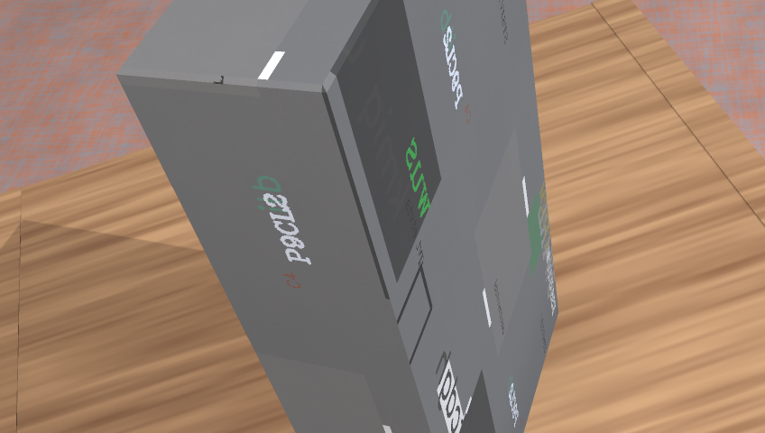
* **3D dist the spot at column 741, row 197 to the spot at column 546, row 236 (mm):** 93
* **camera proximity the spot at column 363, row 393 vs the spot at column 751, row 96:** spot at column 363, row 393
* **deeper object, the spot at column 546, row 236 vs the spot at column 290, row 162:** spot at column 546, row 236
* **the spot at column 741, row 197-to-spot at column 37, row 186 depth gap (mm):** 80
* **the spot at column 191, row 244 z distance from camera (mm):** 372
